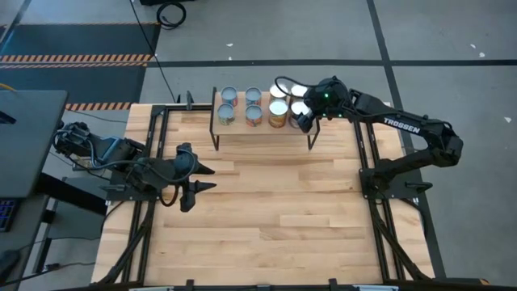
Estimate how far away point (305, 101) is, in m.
0.81
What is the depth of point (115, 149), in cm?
56.2
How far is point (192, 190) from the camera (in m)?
0.62
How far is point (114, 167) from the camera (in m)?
0.56
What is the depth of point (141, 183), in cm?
90.2
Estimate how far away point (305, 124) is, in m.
0.82
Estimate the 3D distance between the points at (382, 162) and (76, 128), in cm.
93.2
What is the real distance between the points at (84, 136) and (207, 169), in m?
0.30
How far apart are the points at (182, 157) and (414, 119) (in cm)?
60.2
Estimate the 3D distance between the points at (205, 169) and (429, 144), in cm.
60.0
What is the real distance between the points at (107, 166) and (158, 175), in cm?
12.5
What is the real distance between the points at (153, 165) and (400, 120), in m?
0.62
